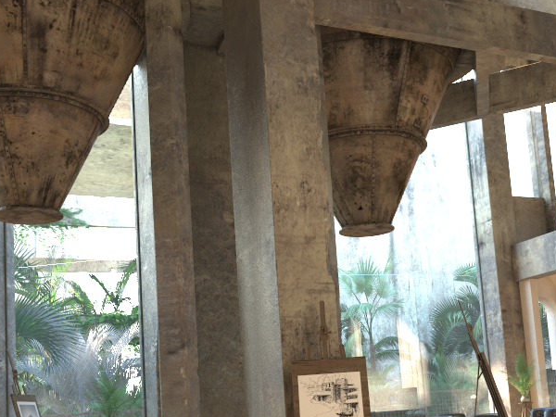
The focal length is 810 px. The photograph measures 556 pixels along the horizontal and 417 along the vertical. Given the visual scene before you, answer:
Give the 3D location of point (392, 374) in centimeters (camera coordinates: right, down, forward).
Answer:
(793, 1152, 5539)

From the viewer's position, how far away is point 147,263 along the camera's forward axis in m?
11.7

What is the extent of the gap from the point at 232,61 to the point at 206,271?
326 centimetres

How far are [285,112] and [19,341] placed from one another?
38896 millimetres

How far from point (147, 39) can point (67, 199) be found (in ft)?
173

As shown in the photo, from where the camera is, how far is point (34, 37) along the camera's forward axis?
9.54m

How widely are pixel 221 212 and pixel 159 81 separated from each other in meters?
2.61

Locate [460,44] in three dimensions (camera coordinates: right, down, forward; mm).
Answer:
(2397, -2135, 10864)

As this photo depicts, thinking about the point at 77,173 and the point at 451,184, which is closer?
the point at 77,173

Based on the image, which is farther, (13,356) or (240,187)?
(13,356)

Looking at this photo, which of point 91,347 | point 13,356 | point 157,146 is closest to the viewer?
point 157,146

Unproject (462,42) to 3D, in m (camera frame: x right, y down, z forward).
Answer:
(2.42, -2.16, 10.79)

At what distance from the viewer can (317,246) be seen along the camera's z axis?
8.18m

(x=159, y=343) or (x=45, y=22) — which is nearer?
(x=159, y=343)

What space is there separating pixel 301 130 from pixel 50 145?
322 cm

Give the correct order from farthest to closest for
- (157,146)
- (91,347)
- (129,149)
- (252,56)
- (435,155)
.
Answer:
(435,155), (129,149), (91,347), (157,146), (252,56)

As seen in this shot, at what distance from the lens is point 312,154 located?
844 centimetres

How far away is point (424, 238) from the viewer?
56783 millimetres

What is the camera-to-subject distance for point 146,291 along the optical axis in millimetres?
11691

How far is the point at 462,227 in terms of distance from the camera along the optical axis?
193ft

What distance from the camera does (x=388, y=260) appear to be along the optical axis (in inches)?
2120

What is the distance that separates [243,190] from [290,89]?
1.19 meters

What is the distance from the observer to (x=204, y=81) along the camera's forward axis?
12.2 metres
